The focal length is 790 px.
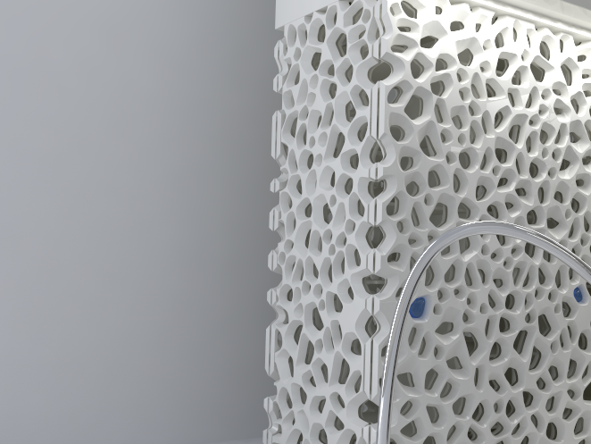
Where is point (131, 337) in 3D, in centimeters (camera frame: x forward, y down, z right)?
(606, 88, -125)

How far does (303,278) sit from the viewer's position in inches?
203

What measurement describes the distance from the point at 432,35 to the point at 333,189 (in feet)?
3.66

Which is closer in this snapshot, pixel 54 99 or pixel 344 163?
pixel 344 163

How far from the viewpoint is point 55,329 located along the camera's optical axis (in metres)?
5.76

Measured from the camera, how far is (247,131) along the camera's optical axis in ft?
21.9

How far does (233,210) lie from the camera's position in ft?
21.6

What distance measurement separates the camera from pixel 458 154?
16.0 ft

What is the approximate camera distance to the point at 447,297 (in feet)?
15.8

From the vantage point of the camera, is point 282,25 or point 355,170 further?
point 282,25

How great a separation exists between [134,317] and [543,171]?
10.5ft

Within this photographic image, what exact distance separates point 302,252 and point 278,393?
99cm

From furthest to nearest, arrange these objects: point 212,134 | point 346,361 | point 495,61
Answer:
point 212,134, point 495,61, point 346,361

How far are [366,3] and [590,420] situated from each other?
3273 mm

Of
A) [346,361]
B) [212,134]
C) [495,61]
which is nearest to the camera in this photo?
[346,361]

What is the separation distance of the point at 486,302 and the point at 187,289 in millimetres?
2485

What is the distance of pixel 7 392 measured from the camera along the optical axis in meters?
5.56

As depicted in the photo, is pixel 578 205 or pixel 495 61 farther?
pixel 578 205

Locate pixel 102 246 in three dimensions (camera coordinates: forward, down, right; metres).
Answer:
(5.97, 0.18, -1.44)

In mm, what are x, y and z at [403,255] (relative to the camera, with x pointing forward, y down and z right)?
(4643, 200, 640)

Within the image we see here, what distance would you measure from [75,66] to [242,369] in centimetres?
271

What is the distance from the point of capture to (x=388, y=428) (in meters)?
3.41

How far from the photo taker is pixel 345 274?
4.79 meters
